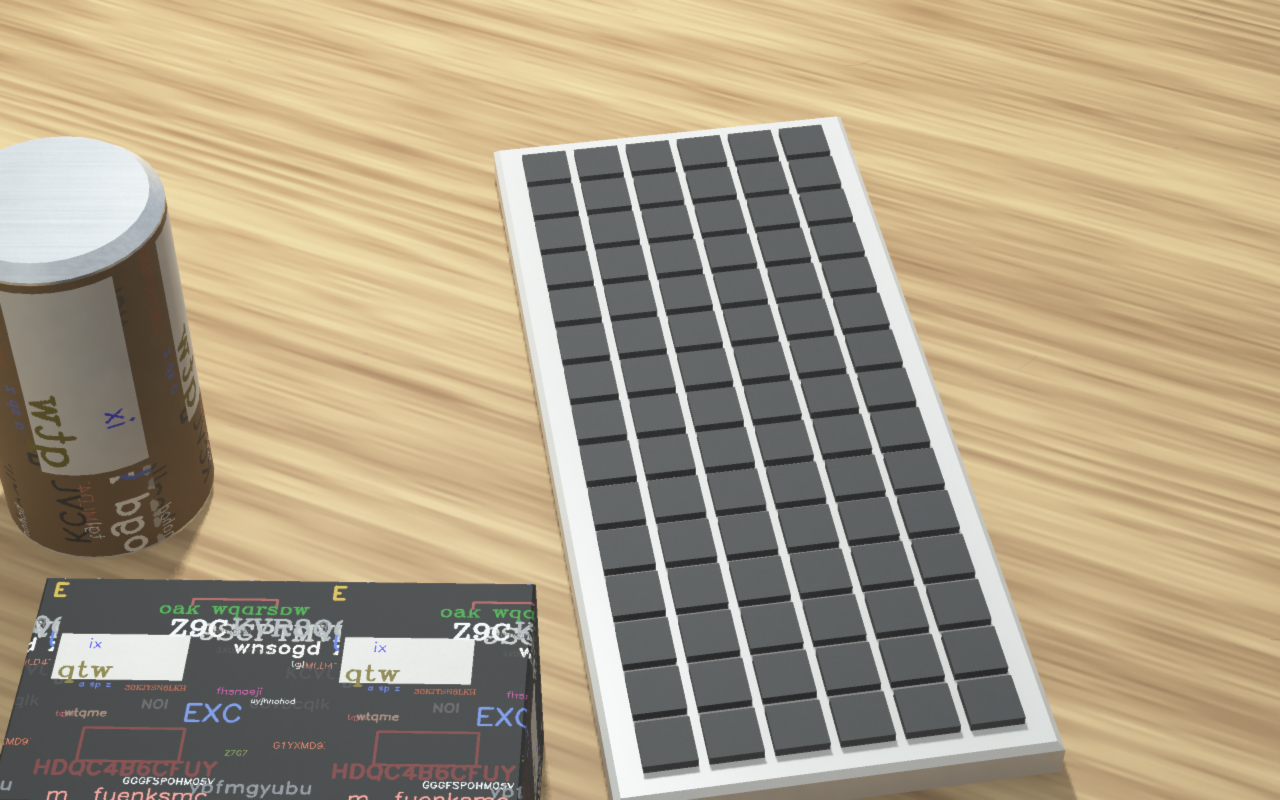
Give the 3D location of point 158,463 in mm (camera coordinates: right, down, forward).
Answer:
(-147, 19, 755)

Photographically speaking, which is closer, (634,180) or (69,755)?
(69,755)

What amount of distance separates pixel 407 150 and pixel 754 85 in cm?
13.7

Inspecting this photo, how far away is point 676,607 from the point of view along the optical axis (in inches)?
29.02

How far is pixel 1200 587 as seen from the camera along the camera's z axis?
76.4cm

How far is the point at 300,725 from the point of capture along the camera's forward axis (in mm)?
639

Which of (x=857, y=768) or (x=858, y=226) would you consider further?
(x=858, y=226)

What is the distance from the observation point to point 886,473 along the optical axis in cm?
78.1

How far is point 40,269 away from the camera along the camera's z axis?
69.2cm

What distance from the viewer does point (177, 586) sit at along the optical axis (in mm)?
675

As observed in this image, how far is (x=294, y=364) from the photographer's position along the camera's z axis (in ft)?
2.76

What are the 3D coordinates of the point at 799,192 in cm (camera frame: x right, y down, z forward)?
(5.7, -7.4, 88.2)

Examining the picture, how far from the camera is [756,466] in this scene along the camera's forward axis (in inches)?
30.86

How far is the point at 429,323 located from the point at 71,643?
9.04 inches

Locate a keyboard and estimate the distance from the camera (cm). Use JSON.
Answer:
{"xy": [759, 478], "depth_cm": 77.6}

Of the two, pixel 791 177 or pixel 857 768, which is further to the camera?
pixel 791 177

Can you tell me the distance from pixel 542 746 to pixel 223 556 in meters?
0.13

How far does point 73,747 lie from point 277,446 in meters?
0.19
